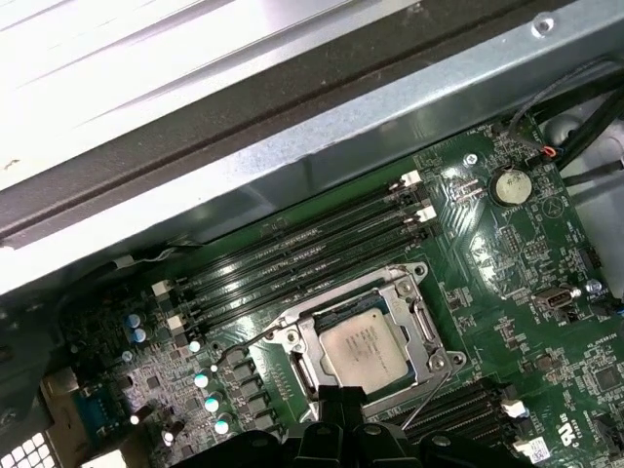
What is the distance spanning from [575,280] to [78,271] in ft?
0.844

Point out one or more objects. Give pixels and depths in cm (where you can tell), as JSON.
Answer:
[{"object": "cpu", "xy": [363, 345], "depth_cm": 21.4}, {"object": "cover", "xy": [421, 332], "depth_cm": 21.6}, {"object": "thin wire lever", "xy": [434, 393]}]

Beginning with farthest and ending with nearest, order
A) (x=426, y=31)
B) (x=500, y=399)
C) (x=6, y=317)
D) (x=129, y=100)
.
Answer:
(x=129, y=100), (x=500, y=399), (x=6, y=317), (x=426, y=31)

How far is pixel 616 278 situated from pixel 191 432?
27.2 centimetres

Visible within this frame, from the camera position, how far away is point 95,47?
252mm

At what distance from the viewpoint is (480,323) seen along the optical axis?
221 millimetres

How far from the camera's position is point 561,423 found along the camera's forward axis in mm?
220

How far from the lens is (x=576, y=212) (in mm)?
234

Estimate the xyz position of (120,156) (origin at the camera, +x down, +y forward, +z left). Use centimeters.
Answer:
(-1.6, 7.4, 3.7)

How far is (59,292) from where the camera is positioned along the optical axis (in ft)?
0.559

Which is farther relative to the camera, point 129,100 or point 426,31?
point 129,100

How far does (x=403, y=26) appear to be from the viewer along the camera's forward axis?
0.239 ft

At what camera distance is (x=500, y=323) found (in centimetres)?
22.1

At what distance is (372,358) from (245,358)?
74 mm

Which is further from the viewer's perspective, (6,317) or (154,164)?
(6,317)

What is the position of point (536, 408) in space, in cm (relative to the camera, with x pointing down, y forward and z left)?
(9.8, 22.0, -13.0)

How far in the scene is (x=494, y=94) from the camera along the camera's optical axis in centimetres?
16.3

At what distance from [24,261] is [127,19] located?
0.782ft
